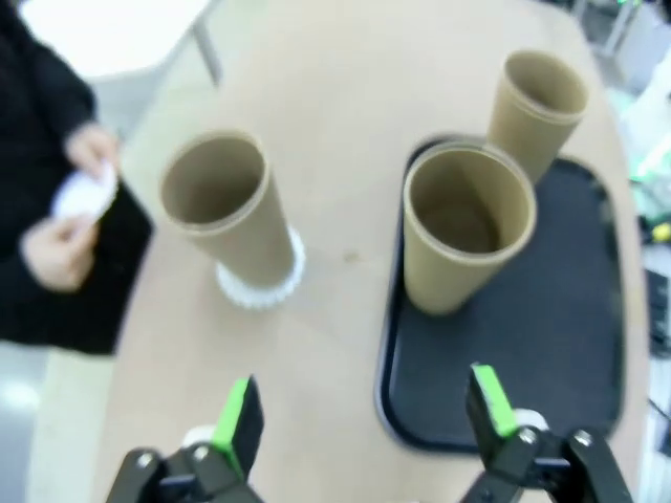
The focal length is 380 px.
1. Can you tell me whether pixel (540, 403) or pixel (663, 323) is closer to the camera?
pixel (540, 403)
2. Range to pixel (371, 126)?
45.7 cm
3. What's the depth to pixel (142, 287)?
40.7 cm
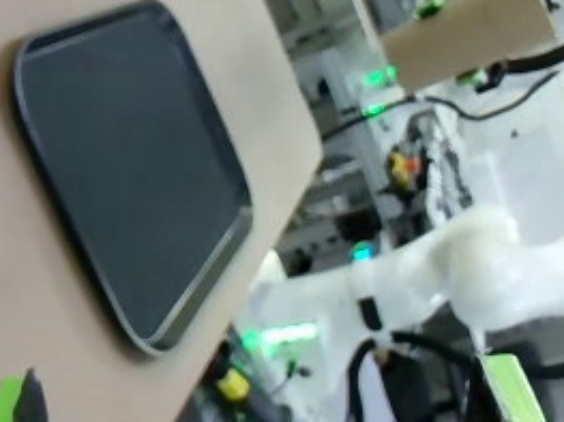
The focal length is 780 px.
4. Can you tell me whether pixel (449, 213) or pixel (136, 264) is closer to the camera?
pixel (136, 264)
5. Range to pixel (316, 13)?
323.1 cm
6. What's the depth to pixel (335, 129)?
260.3 cm
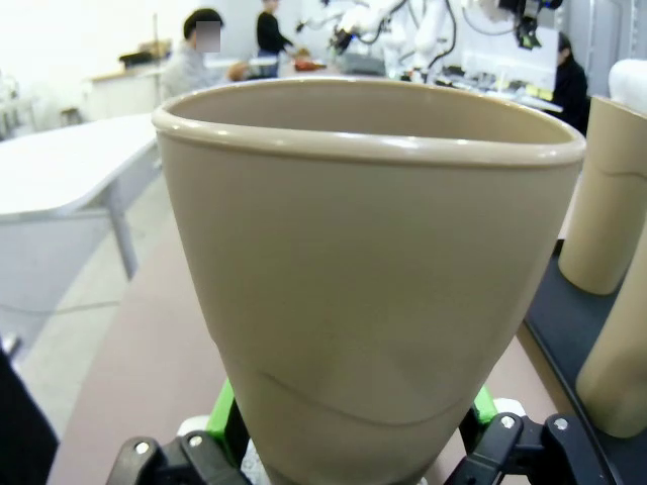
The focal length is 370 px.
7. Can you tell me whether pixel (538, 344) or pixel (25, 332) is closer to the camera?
pixel (538, 344)
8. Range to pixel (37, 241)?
185.0 cm
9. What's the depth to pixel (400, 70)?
221.7 cm
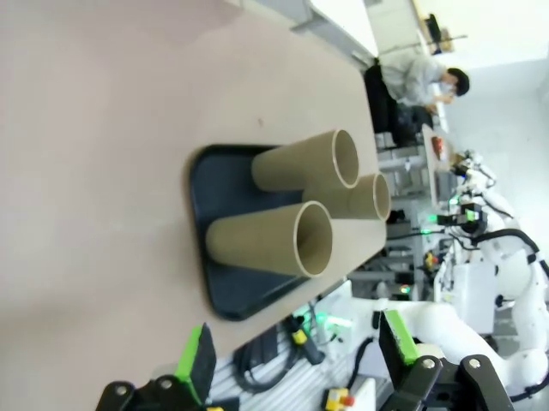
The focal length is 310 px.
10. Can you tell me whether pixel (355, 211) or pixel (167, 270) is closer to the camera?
pixel (167, 270)
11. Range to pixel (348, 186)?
43.1 cm
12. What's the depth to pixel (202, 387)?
10.6 cm
